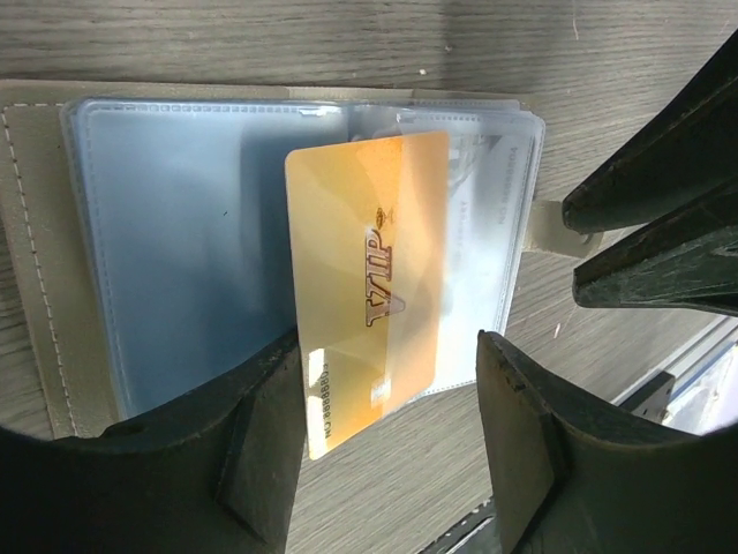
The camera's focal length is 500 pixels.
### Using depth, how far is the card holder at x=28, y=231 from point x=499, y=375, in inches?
4.0 in

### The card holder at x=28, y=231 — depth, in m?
0.103 m

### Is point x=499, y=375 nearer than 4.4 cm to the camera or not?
no

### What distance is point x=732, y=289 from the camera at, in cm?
11.6 cm

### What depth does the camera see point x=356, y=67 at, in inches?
5.3 in

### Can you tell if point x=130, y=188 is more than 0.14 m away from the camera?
no

